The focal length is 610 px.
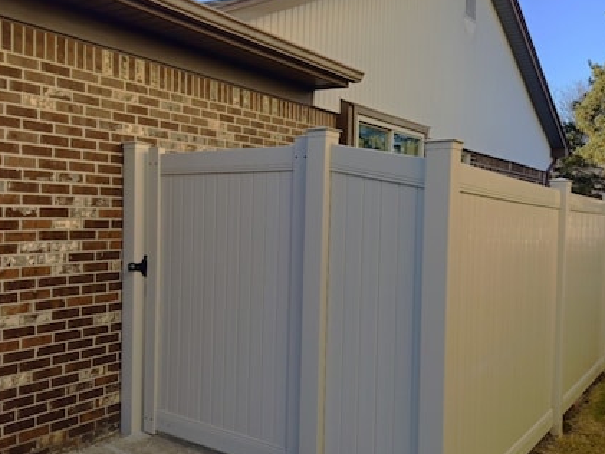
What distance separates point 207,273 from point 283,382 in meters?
0.88

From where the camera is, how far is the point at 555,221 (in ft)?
14.3

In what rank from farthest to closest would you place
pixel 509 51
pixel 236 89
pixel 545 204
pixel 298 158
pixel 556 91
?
pixel 556 91, pixel 509 51, pixel 236 89, pixel 545 204, pixel 298 158

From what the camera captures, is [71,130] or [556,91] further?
[556,91]

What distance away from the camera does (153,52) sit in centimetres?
435

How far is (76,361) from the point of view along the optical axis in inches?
153

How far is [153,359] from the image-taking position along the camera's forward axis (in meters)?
4.13

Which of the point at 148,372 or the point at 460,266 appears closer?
the point at 460,266

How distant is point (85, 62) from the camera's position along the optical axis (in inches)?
153

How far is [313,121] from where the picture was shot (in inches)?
252

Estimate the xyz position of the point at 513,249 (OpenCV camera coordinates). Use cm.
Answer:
(122, 13, 358)

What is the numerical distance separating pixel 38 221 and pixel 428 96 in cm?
722

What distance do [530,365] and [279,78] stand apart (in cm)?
327

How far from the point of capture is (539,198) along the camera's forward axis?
3.98 metres

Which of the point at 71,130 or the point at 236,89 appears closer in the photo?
the point at 71,130

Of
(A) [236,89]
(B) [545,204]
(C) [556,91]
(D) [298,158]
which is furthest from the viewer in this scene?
(C) [556,91]

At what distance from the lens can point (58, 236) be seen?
375 cm

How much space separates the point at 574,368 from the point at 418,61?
5.60m

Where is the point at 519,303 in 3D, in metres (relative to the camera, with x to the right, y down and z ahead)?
(1.31, 0.47, 3.73)

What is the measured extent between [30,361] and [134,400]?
32.3 inches

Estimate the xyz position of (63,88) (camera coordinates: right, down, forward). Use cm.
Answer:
(-149, -86, 376)

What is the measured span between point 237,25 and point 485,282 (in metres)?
2.61

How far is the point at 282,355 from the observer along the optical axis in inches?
138
